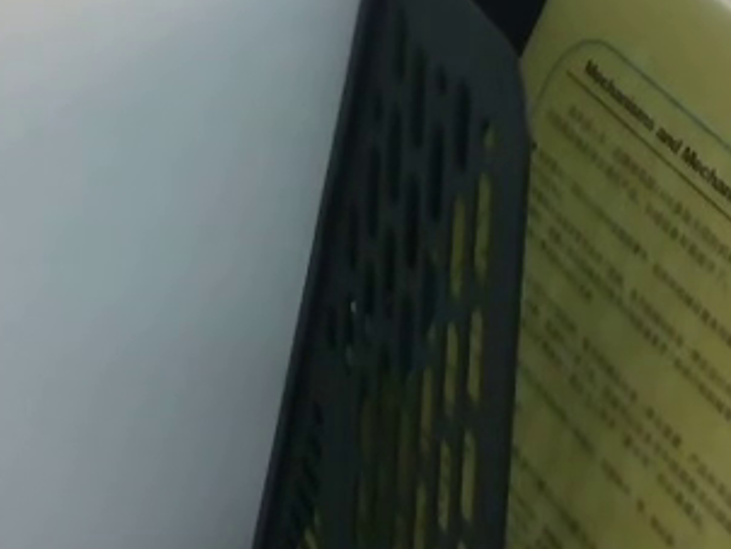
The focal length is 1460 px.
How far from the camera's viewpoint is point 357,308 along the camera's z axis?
0.439m

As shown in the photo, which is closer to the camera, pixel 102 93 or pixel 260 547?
pixel 102 93

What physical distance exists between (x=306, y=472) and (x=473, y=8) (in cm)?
19.1

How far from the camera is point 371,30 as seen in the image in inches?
15.67

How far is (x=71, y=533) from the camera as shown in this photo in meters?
0.480

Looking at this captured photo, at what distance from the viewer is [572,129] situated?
41.7 cm

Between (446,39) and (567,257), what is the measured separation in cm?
8.4

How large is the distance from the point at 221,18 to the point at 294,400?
0.158m

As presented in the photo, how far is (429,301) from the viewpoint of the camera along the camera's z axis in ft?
1.335

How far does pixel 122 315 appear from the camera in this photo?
1.391 ft

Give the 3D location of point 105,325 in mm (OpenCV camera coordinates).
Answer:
(-76, 15, 424)

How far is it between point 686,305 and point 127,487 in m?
0.196

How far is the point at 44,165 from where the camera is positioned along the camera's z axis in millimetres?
380

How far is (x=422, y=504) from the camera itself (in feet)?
1.385

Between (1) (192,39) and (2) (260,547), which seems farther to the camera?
(2) (260,547)

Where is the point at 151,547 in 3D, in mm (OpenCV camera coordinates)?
(-75, 96, 506)

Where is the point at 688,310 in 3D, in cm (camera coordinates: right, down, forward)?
(8.3, 1.0, 38.2)

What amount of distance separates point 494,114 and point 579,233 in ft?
0.226

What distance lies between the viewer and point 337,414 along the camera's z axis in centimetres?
46.0

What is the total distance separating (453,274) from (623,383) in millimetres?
58
